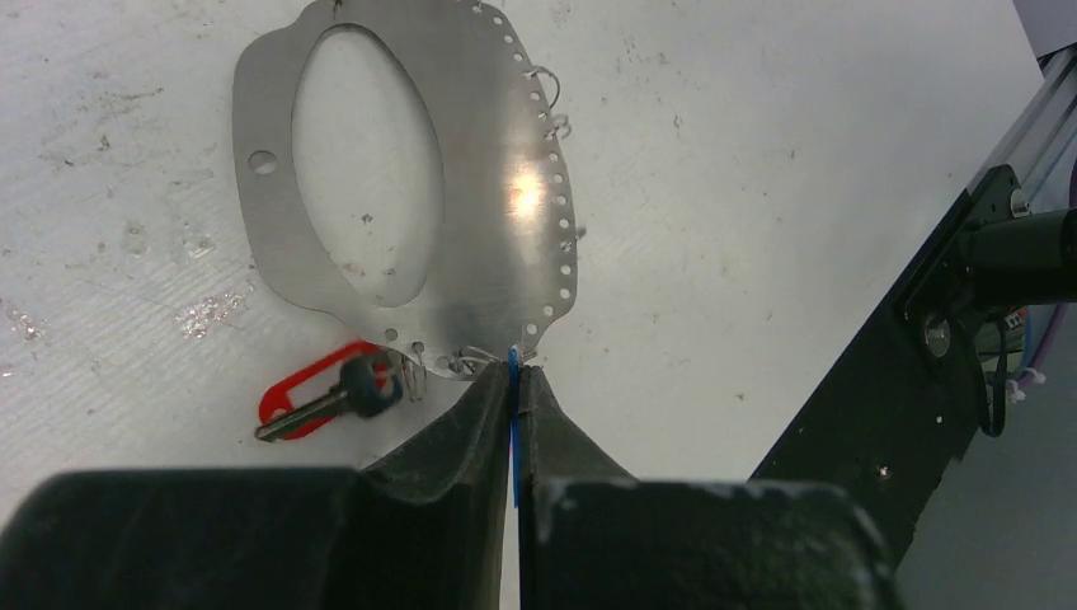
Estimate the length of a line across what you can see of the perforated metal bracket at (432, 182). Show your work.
True size ≈ 13.2 cm
Opposite edges: (243, 211), (564, 163)
Size in pixels = √((564 - 243)² + (211 - 163)²) = 325 px
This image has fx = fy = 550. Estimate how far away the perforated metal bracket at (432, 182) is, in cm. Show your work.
Depth = focal length × true size / size in pixels = 550 × 13.2 / 325 = 22.3 cm
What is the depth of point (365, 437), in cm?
20.9
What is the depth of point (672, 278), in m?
0.281
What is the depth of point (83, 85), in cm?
17.7
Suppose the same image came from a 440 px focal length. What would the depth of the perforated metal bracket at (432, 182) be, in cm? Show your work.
Depth = focal length × true size / size in pixels = 440 × 13.2 / 325 = 17.9 cm
